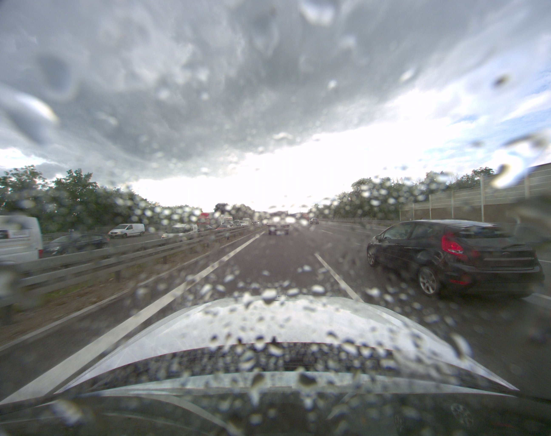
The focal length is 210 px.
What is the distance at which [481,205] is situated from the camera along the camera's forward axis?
74.4 ft

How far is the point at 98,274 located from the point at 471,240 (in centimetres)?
690

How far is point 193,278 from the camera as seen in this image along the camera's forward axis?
5319mm

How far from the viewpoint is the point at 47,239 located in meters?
8.17

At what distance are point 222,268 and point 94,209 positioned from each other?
5189 cm

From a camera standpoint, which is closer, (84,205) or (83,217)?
(83,217)

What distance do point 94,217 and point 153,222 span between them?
45.8ft

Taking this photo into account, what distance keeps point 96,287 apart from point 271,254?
5.52m

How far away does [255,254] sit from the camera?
28.6ft

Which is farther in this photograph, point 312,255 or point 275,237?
point 275,237

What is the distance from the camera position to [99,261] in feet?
13.8

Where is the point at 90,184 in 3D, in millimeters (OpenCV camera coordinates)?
(-35697, -5939, 38897)

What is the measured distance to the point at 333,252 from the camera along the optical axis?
894cm

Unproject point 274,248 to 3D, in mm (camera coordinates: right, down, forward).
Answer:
(-246, 1587, 10292)

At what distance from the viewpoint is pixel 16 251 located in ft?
23.5

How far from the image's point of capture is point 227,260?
25.3 feet

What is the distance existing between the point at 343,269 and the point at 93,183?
51887mm

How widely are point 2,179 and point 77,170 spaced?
9078 mm

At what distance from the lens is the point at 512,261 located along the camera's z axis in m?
2.51

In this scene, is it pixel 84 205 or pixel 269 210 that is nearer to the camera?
pixel 269 210

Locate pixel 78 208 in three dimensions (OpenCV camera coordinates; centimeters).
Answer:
(-3891, -153, 4004)

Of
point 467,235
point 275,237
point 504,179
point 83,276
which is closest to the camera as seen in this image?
point 467,235

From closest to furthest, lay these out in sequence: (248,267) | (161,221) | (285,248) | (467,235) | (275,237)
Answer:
(467,235), (248,267), (285,248), (275,237), (161,221)
